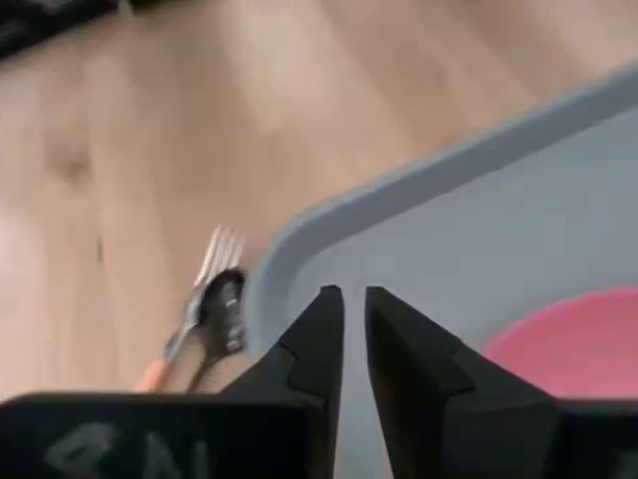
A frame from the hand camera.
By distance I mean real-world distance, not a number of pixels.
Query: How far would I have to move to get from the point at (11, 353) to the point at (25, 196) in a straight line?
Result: ~0.139 m
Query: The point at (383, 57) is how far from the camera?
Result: ~0.355 m
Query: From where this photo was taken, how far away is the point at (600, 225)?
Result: ~0.274 m
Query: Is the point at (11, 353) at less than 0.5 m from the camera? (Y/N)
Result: Y
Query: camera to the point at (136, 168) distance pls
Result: ~0.354 m
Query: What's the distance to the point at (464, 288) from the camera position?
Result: ~0.271 m
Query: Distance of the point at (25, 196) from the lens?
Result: ~0.364 m
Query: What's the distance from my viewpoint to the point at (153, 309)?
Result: ~0.297 m
